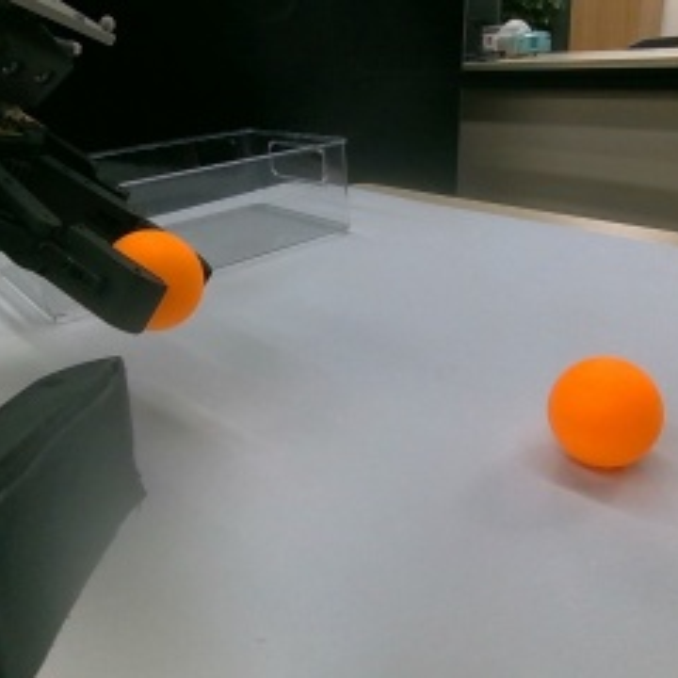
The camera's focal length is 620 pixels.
How wide is the orange ping-pong ball at pixel [605, 411], for grasping purposes? about 3.7 centimetres
